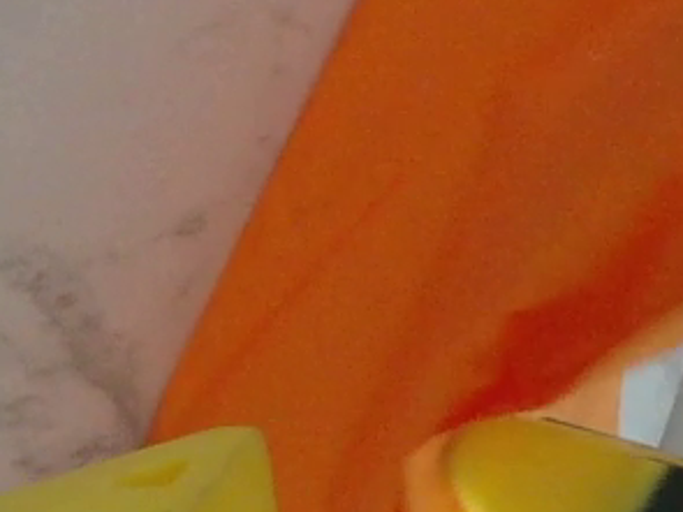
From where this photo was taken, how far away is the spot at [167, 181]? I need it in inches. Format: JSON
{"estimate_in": 10.6}
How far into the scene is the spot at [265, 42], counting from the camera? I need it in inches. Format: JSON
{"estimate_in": 11.3}
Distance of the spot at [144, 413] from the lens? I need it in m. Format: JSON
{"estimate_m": 0.287}
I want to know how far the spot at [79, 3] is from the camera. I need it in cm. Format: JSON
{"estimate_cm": 23.3}
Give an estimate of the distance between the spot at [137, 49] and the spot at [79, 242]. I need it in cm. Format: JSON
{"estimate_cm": 5.3}
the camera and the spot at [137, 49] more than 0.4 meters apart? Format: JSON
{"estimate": false}
